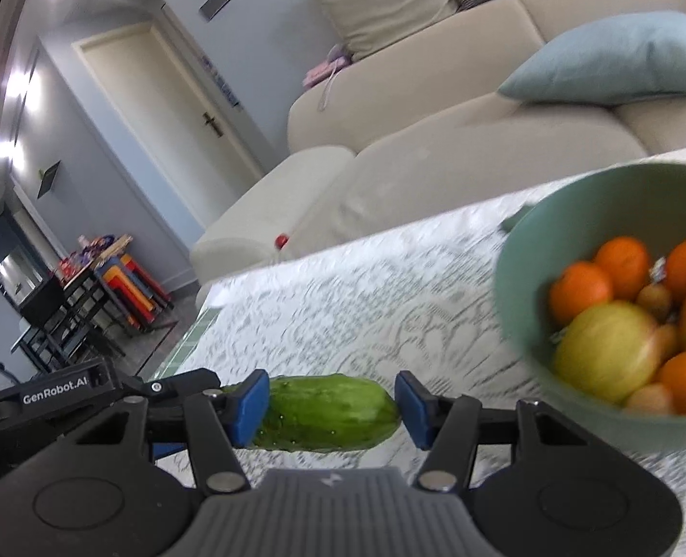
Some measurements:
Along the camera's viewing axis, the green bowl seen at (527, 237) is 8.3 in out.
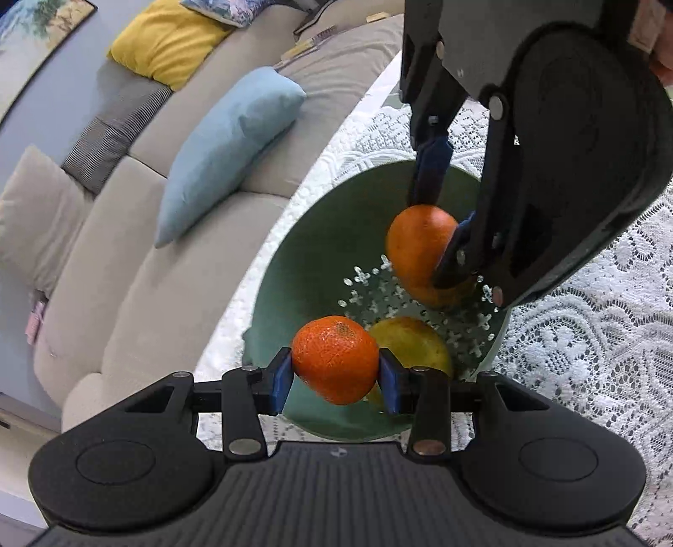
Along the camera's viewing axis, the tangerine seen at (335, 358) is 5.1 in out.
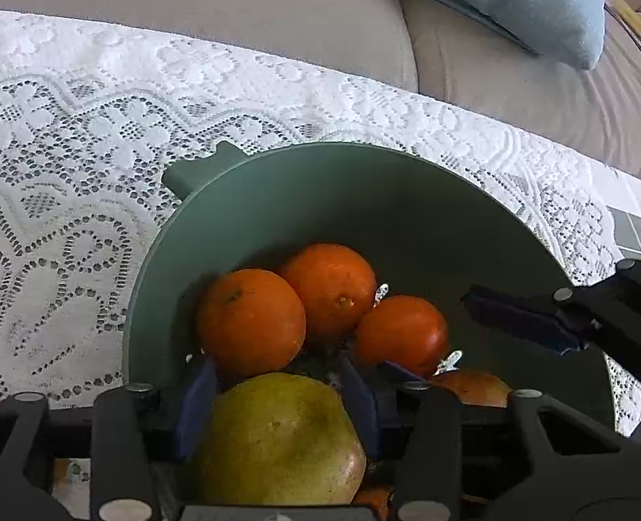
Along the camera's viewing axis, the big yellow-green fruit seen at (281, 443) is 6.1 in out.
